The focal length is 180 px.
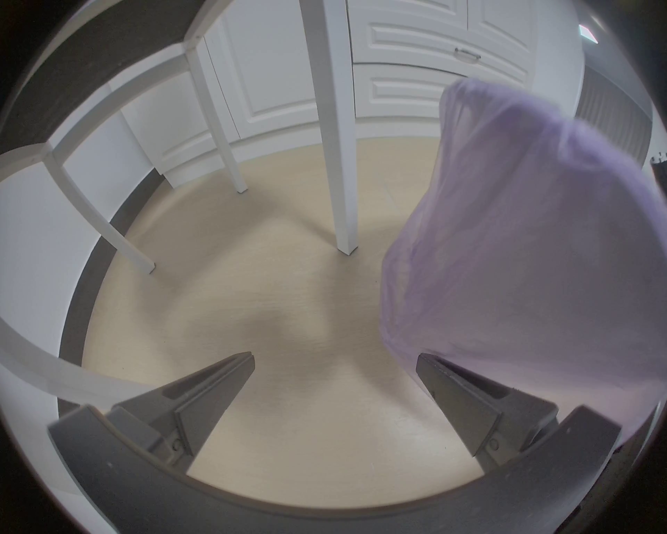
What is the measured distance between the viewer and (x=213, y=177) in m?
0.555

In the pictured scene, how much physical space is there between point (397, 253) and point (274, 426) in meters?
0.305

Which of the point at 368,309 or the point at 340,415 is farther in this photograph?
the point at 368,309

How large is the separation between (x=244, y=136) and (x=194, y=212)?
31.4 centimetres

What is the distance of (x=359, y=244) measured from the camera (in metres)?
0.306

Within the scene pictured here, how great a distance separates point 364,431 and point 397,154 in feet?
2.150

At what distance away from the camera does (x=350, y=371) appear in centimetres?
20.1

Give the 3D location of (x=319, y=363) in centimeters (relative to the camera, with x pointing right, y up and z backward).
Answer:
(-1.8, -12.1, -21.0)

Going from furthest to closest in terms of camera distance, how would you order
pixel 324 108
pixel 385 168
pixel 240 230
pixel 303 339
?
pixel 385 168 → pixel 240 230 → pixel 303 339 → pixel 324 108

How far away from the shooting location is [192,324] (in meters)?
0.252

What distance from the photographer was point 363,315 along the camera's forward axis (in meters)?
0.238

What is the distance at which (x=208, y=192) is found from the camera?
1.625 feet

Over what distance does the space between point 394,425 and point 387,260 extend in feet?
0.752

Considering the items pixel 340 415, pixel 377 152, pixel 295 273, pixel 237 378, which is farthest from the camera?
pixel 377 152

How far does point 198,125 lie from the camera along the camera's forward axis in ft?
1.365

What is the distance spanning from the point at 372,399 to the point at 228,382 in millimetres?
179

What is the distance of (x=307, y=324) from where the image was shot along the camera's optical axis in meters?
0.239

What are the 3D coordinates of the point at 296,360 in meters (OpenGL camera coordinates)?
(-0.047, -0.119, -0.214)

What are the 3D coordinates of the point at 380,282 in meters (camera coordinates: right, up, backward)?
(0.071, -0.022, -0.262)

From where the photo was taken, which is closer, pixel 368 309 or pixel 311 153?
pixel 368 309

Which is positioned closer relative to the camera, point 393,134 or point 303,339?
point 303,339

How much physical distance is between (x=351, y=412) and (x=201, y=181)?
0.818 meters

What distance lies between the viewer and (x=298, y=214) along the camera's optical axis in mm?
366
